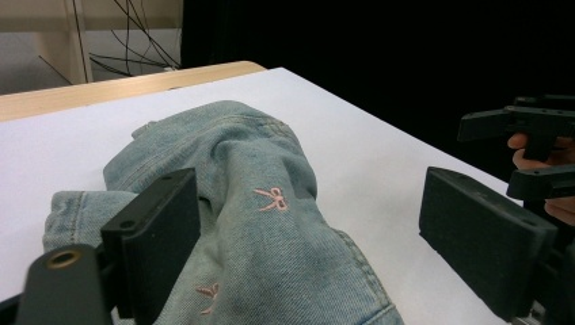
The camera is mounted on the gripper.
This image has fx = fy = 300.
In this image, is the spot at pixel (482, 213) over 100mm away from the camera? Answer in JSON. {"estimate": false}
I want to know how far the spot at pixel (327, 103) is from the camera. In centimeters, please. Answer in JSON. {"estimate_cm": 56.0}
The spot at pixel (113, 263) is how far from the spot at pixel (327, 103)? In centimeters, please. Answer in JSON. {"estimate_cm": 52.7}
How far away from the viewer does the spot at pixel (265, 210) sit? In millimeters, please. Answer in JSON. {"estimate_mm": 153}
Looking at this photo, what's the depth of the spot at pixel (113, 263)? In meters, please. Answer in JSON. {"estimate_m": 0.063}
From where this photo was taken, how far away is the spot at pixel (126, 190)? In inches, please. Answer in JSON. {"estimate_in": 8.0}
